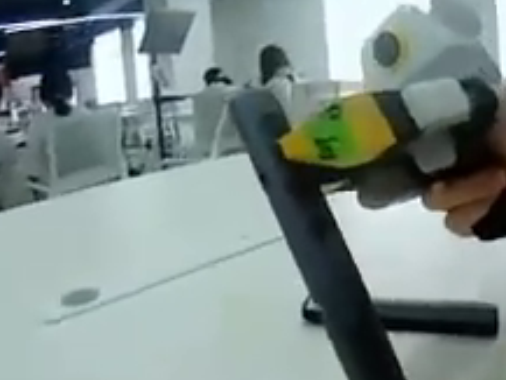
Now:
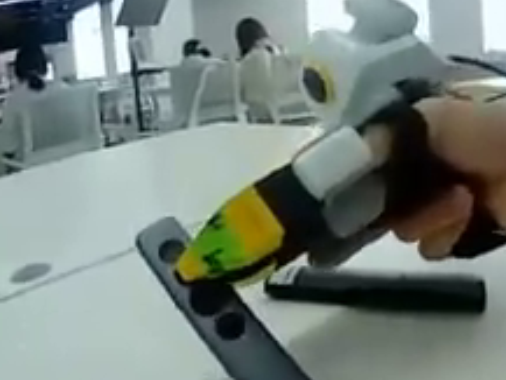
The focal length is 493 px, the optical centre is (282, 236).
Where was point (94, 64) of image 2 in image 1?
[115, 89]
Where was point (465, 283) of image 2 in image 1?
[480, 310]
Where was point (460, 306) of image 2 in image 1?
[476, 331]
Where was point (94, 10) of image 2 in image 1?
[115, 35]
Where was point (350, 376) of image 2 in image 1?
out of view
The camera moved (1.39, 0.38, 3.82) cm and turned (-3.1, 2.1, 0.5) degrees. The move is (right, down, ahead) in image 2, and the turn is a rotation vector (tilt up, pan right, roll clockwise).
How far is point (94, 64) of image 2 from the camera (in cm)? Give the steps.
Match in image 1: (115, 89)
Lens distortion: too large to triangulate
Depth ≈ 584.5 cm
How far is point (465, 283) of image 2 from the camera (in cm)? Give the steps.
Match in image 1: (480, 310)
Lens distortion: too large to triangulate
Depth ≈ 30.7 cm
